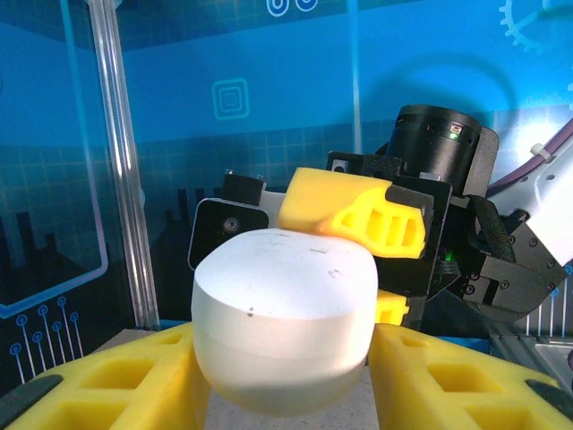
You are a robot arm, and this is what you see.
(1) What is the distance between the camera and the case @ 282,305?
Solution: 64 mm or so.
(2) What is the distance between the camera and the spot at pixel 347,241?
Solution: 97 mm or so.
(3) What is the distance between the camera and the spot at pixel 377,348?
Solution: 81 mm or so.
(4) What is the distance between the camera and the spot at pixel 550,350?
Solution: 571 mm or so.
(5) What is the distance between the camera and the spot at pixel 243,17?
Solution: 650 mm or so.
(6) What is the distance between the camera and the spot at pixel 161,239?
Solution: 788 mm or so.
